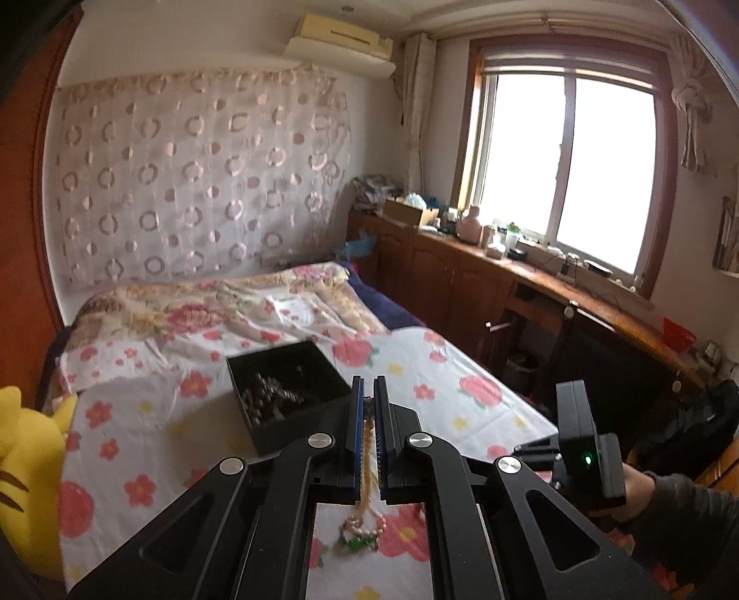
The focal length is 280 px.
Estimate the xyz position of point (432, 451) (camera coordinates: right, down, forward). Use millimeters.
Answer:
(18, 39, 74)

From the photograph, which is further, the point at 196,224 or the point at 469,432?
the point at 196,224

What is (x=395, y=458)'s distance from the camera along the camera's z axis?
0.239 ft

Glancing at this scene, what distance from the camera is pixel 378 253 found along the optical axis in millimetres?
2077

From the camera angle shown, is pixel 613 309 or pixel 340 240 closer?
pixel 613 309

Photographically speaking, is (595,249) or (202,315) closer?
(202,315)

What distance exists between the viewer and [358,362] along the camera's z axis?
0.464 meters

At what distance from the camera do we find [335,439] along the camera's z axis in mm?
83

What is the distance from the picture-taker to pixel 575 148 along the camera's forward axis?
116.7 cm

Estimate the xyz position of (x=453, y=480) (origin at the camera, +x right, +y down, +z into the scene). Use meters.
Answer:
(0.022, 0.043, 0.062)

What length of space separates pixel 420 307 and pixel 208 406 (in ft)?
5.328

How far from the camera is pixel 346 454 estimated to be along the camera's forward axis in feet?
0.248

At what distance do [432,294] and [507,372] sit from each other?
66.2 centimetres

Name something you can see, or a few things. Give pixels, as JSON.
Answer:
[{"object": "dark beaded string", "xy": [268, 397]}]

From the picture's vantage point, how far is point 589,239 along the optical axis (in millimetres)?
1284

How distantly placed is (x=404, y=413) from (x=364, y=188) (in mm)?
2300

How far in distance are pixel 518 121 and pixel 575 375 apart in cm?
177.1

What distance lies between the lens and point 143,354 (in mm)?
716
